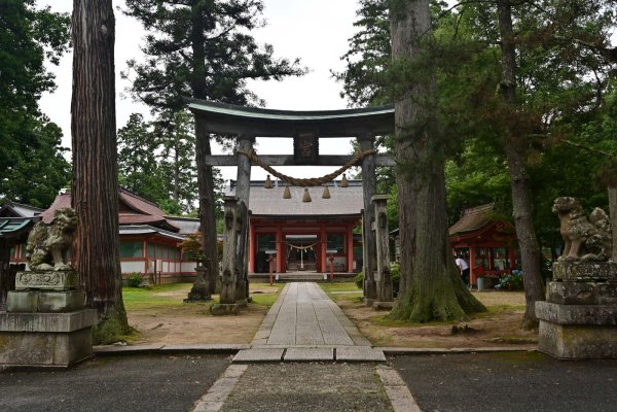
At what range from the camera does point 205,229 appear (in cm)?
1698

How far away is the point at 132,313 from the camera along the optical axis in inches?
433

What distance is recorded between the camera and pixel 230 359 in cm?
556

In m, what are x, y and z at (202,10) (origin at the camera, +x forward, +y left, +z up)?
(16.98, 3.72, 6.81)

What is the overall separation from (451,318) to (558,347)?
129 inches

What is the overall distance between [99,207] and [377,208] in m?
6.55

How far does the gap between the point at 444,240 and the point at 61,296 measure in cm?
661

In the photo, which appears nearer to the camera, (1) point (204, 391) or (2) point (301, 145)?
(1) point (204, 391)

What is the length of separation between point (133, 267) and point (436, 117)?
68.5 feet

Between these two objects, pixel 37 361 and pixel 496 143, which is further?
pixel 496 143

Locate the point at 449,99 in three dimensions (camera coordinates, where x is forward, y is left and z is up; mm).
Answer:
(7418, -2159, 1625)

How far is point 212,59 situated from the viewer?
710 inches

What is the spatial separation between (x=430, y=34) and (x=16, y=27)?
18138mm

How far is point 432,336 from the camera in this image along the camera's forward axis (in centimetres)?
700

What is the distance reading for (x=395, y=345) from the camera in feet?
20.6

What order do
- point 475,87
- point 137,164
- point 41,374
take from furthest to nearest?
point 137,164 > point 475,87 > point 41,374

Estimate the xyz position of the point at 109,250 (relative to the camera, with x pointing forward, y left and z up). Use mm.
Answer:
(7117, 2914, -655)

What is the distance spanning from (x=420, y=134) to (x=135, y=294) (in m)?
14.9

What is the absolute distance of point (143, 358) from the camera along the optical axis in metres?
5.70

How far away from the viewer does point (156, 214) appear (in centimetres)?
2959

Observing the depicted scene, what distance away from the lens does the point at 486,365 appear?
5059 millimetres

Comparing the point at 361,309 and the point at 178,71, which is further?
the point at 178,71

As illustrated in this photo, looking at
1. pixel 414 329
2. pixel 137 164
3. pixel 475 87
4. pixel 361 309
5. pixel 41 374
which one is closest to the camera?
pixel 41 374
